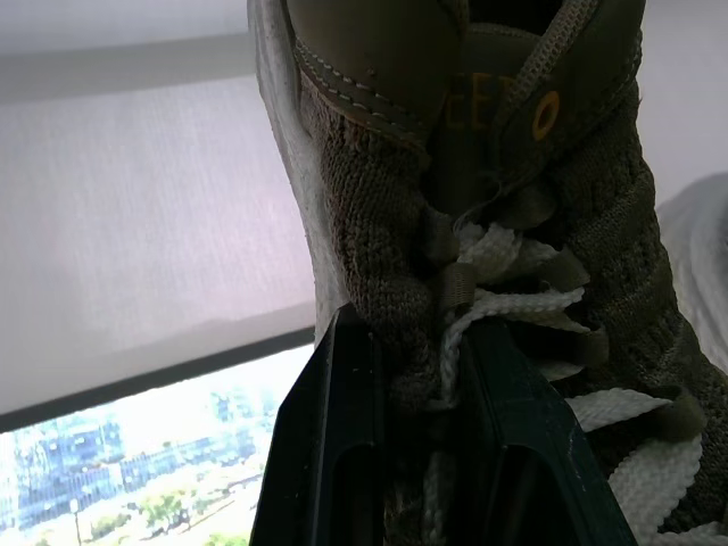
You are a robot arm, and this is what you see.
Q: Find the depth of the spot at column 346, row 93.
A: Roughly 7 centimeters
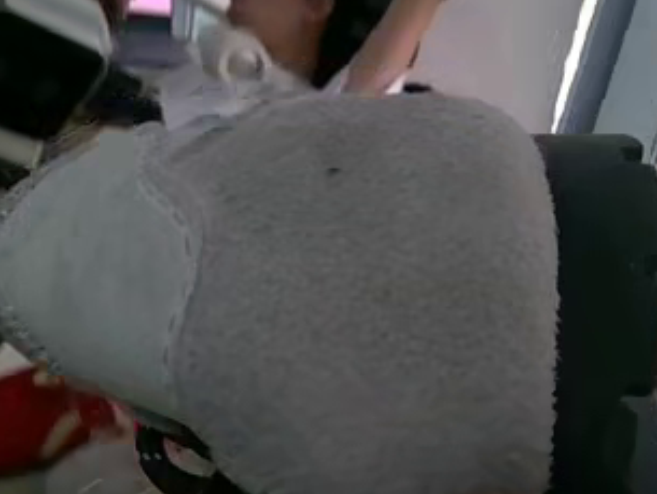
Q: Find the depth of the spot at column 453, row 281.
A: Roughly 6 centimeters
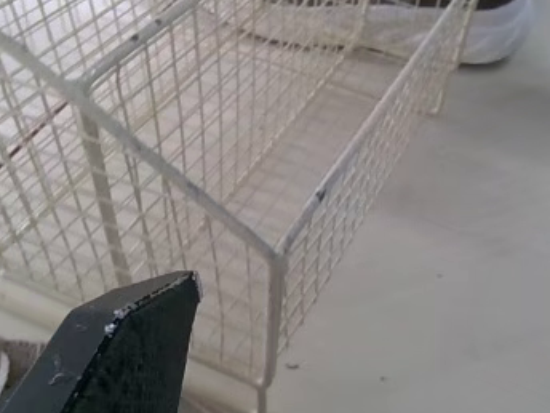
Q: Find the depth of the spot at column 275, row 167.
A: Roughly 37 centimeters
